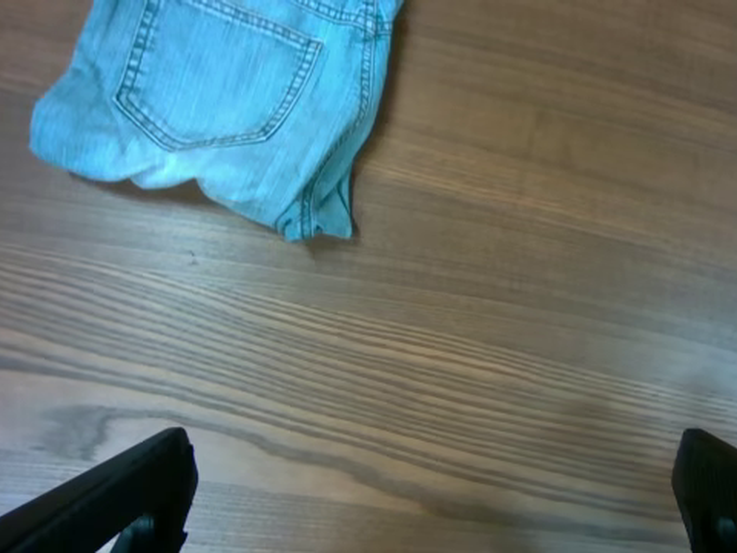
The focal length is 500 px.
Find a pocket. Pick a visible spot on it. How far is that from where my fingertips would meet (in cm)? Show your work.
Where the fingertips would meet: at (434, 454), depth: about 9.5 cm
Pocket: at (220, 63), depth: about 37.9 cm
Forward = object depth - fingertip depth = 37.9 - 9.5 = 28.4 cm
Right of the fingertips: about -16.7 cm
Down from the fingertips: about -19.8 cm
Total distance = sqrt(forward^2 + right^2 + down^2) = sqrt(28.4^2 + (-16.7)^2 + (-19.8)^2) = 38.4 cm
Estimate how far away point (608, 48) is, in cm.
47.7
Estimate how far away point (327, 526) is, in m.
0.402
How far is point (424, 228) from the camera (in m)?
0.433
